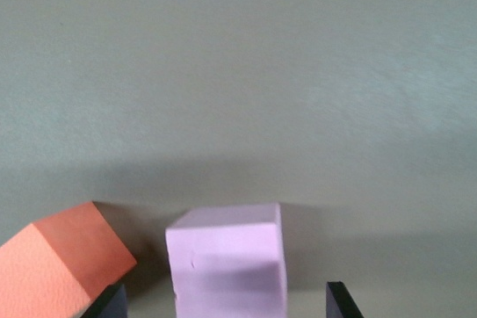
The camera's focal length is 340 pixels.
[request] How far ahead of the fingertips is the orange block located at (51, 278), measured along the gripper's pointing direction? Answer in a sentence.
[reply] Looking down the gripper's axis, the fingertips are behind the orange block located at (51, 278) by 3.3 cm.
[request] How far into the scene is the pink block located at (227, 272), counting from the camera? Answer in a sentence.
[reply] The distance from the camera to the pink block located at (227, 272) is 19.1 cm.
